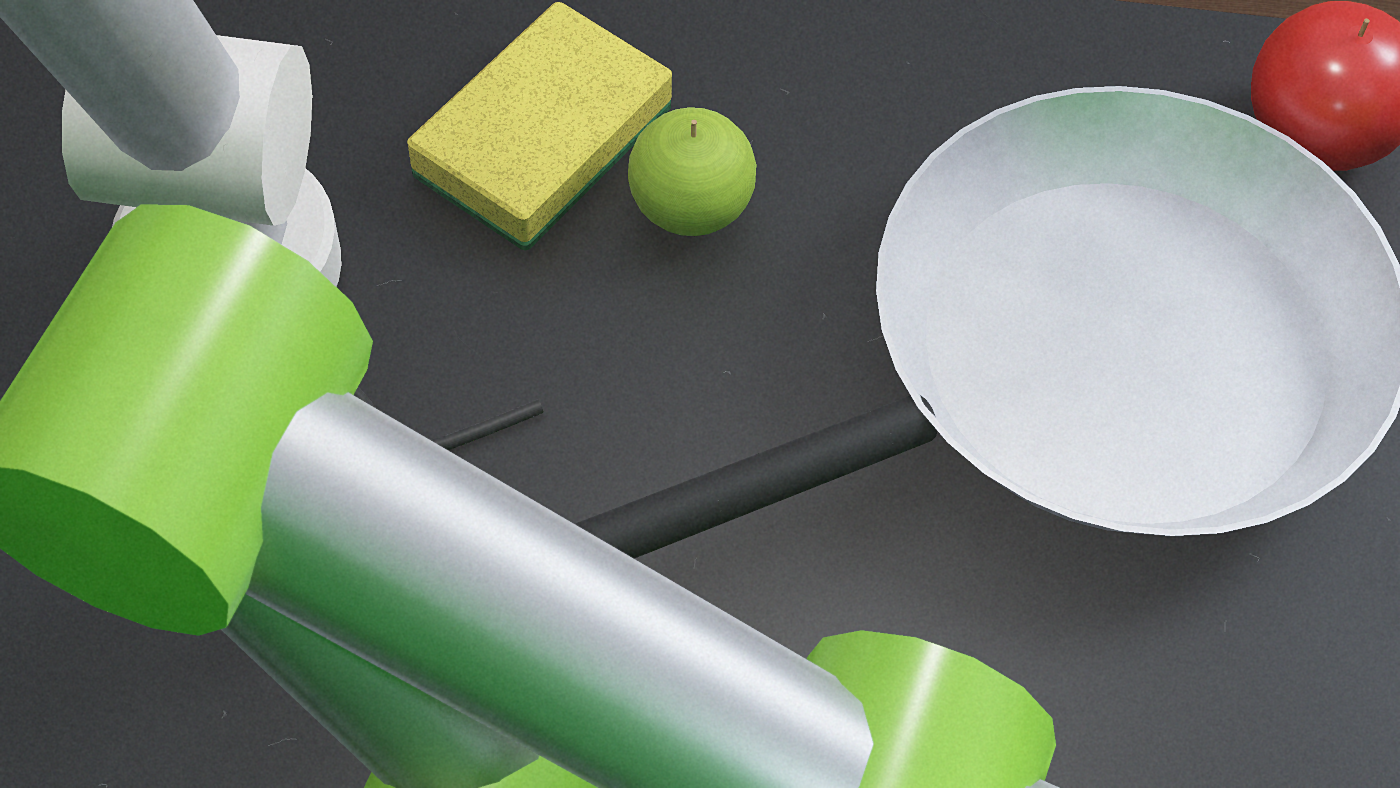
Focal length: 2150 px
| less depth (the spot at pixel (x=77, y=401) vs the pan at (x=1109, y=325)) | the spot at pixel (x=77, y=401) |
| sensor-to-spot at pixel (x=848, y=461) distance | 91.4 centimetres |
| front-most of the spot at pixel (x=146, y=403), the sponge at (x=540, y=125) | the spot at pixel (x=146, y=403) |
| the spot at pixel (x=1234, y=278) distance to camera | 102.0 centimetres |
